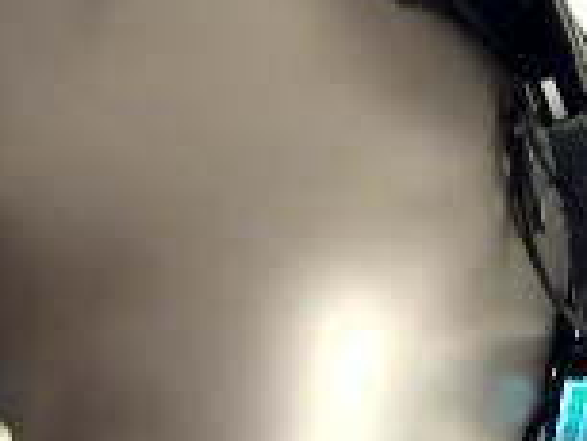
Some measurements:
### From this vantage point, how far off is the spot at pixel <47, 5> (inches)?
1.9 inches

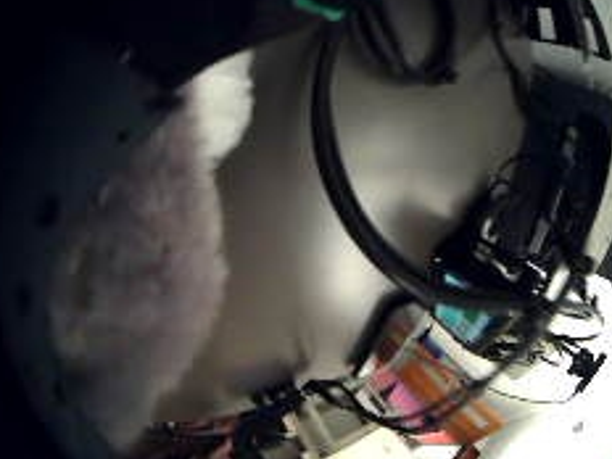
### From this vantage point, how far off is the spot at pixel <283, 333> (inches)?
4.8 inches

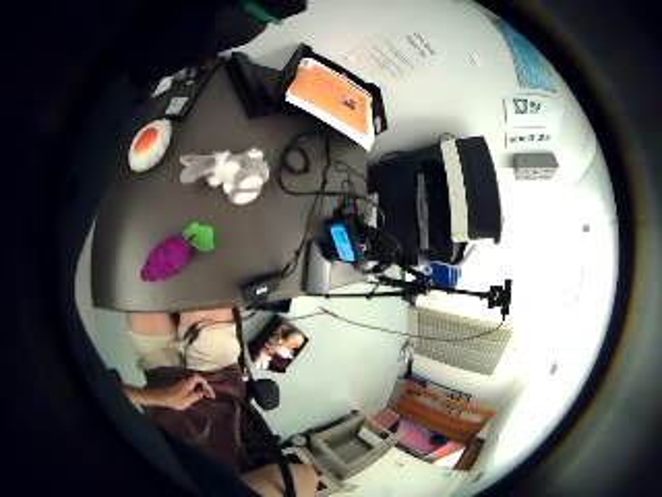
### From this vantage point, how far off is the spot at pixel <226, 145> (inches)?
11.3 inches

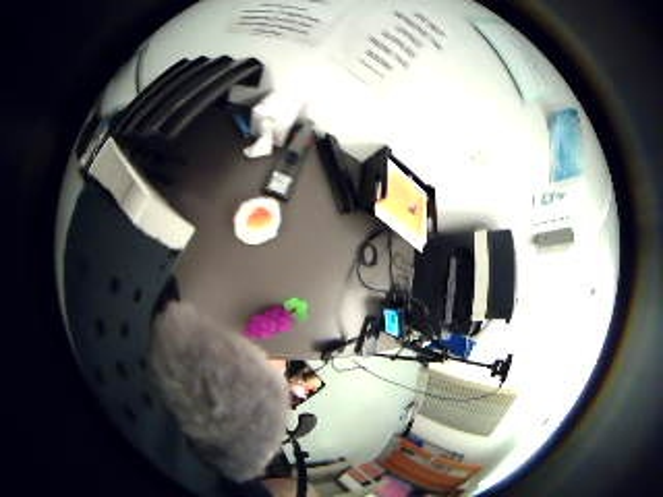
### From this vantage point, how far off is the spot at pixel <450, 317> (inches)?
28.4 inches

